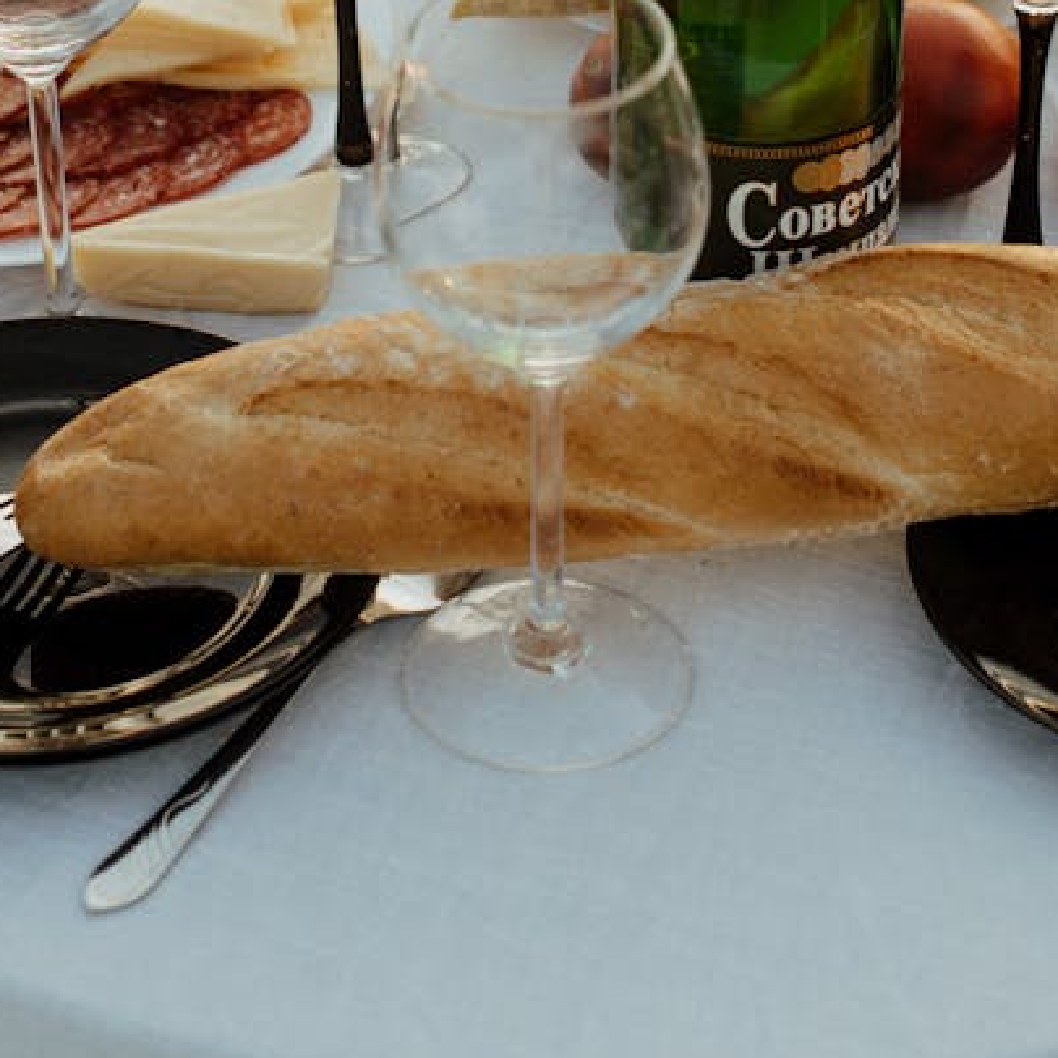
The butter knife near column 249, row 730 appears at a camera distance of 126.1 centimetres.
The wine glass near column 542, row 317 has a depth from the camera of 121.3 centimetres.
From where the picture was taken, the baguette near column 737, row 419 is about 130.5 centimetres away.
